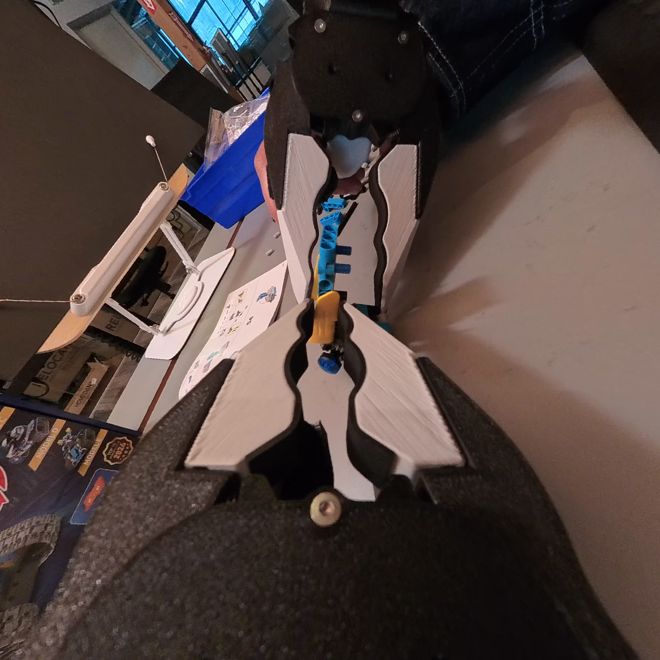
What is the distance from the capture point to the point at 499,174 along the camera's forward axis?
7.94 inches

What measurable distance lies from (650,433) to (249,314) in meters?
0.32

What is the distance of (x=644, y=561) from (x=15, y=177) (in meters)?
0.58

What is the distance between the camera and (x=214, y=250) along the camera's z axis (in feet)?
1.95

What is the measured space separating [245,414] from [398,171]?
158mm

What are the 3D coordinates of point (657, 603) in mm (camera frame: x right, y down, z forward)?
(97, 81, 82)

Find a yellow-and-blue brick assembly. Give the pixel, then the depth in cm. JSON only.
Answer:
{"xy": [327, 285], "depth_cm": 14.6}

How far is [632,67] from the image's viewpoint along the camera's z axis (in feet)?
0.53

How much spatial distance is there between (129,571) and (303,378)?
0.18 m

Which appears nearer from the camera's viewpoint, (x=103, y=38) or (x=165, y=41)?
(x=103, y=38)

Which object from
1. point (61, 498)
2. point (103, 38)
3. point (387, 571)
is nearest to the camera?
point (387, 571)

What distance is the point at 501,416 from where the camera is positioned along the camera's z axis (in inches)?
5.06

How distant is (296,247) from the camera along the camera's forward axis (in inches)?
6.49

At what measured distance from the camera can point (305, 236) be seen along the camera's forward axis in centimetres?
16.4

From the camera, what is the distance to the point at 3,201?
31.8cm

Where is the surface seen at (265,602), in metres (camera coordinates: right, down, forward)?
(-0.010, 0.040, 0.041)

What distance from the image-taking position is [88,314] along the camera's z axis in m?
0.34

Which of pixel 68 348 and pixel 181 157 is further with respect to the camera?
pixel 68 348
